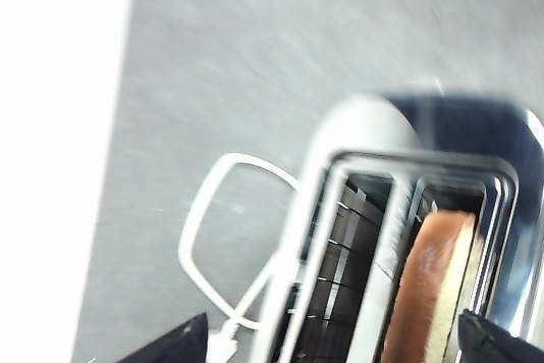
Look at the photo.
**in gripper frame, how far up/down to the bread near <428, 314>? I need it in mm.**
47mm down

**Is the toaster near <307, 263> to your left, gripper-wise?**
Yes

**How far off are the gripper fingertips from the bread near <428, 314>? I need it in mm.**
~109mm

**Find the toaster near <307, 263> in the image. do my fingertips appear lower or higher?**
Lower

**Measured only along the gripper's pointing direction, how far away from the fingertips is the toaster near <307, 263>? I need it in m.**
~0.154m

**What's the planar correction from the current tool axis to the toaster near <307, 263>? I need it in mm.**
17mm to the left, 50mm down

